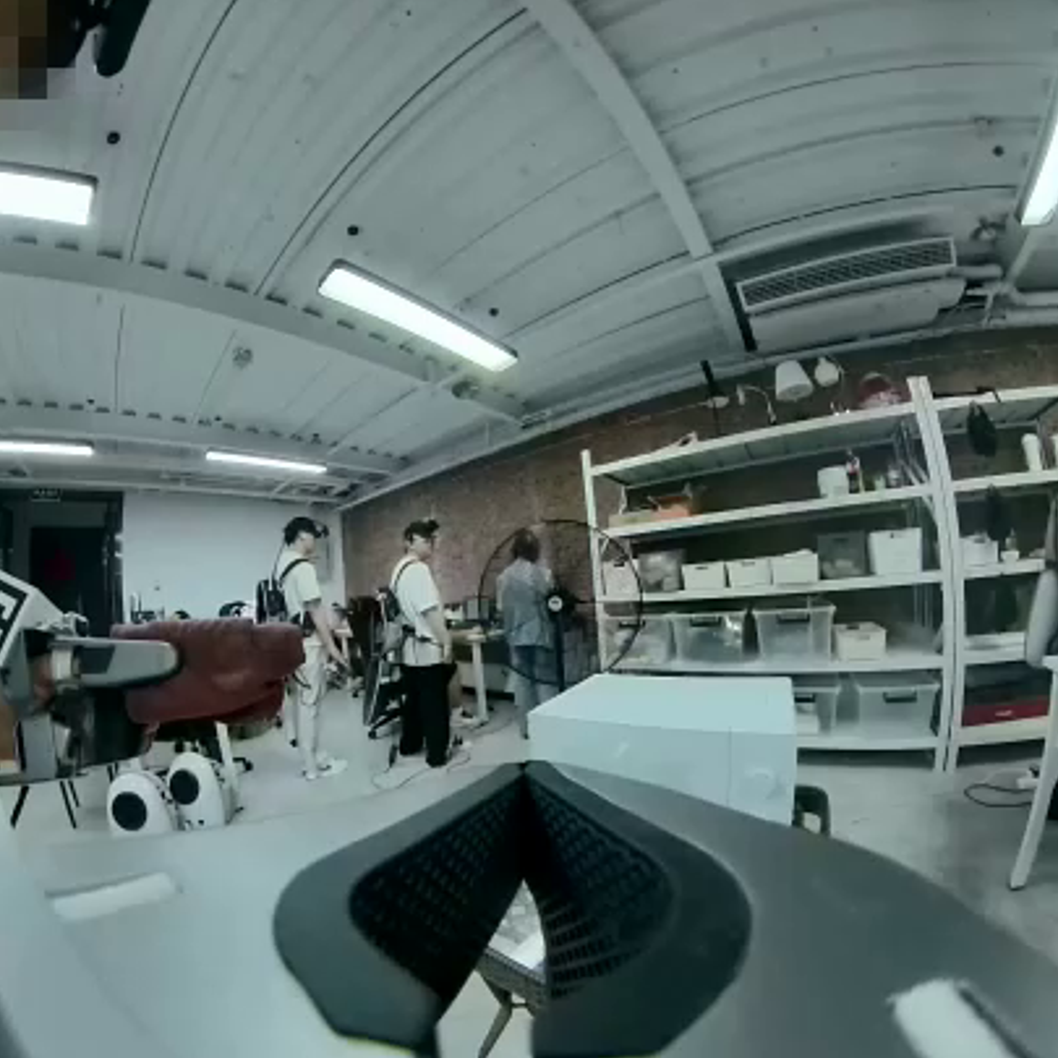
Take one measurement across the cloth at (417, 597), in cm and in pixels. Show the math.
True size ≈ 71.1 cm
Opposite edges: (413, 559), (425, 668)
Apparent size = √((425 - 413)² + (668 - 559)²) = 110 px
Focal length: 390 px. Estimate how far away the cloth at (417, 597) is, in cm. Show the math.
Distance = focal length × true size / apparent size = 390 × 71.1 / 110 = 252.1 cm
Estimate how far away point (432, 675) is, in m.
2.481
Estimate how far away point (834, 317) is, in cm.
179.2
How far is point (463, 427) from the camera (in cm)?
422.0
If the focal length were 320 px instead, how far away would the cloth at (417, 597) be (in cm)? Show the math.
Distance = focal length × true size / apparent size = 320 × 71.1 / 110 = 206.8 cm
